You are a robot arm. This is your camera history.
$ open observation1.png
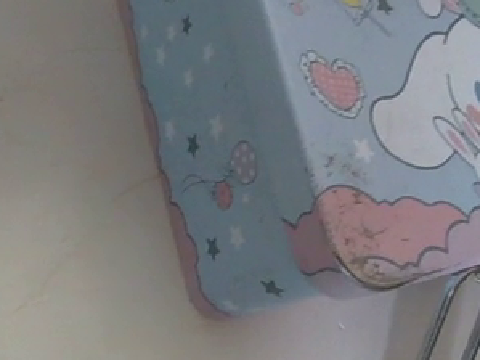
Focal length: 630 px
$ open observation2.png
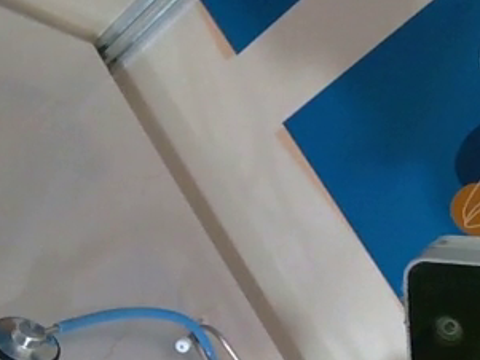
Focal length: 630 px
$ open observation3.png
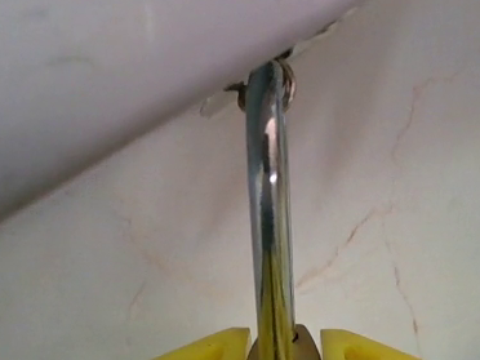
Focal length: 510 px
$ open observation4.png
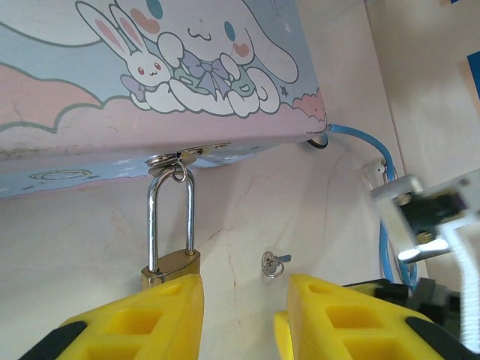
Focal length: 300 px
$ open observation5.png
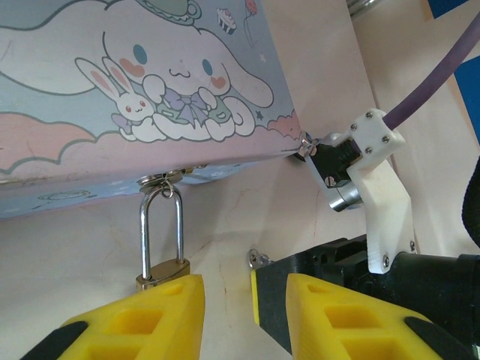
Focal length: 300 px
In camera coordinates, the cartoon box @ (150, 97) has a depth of 11 cm.
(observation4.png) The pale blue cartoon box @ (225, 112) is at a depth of 11 cm.
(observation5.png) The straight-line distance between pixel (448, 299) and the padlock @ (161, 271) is 13 cm.
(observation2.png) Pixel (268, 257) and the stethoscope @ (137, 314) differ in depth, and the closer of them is the stethoscope @ (137, 314).
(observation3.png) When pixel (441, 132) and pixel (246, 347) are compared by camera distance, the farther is pixel (441, 132).
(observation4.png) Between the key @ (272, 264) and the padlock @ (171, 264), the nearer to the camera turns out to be the padlock.
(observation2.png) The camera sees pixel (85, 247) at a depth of 55 cm.
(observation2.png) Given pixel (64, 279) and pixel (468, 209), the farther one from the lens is pixel (468, 209).
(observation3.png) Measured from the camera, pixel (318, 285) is 13 cm away.
